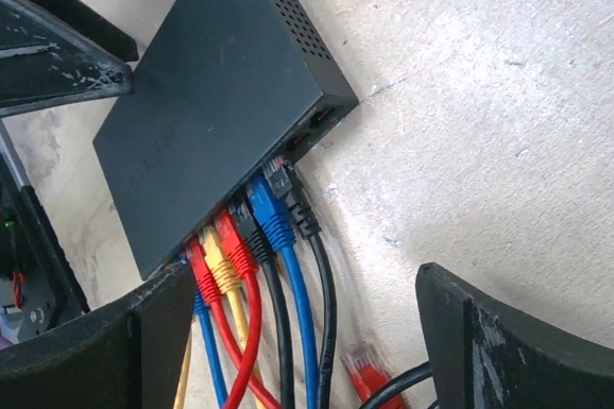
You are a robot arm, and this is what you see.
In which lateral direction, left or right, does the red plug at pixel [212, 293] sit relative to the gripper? left
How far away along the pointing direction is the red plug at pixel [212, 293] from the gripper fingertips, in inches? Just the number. 2.1
